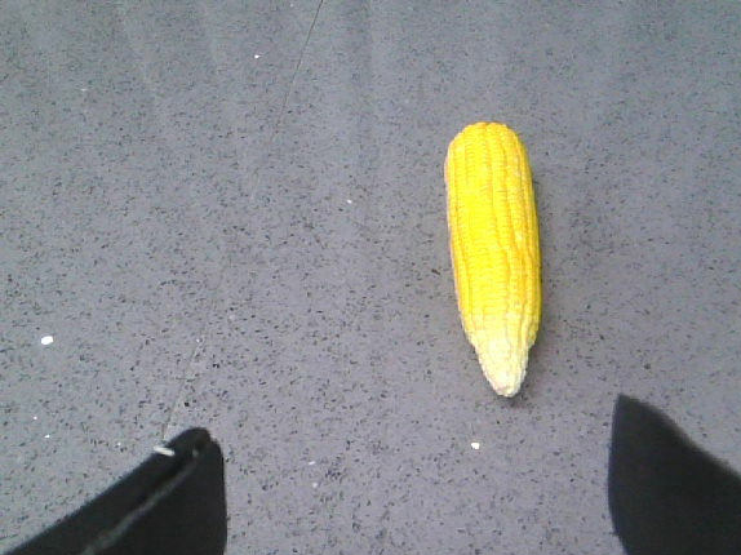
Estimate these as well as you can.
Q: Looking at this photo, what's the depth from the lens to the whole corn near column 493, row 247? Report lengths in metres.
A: ~0.326 m
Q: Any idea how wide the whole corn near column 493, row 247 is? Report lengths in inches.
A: ~1.8 in
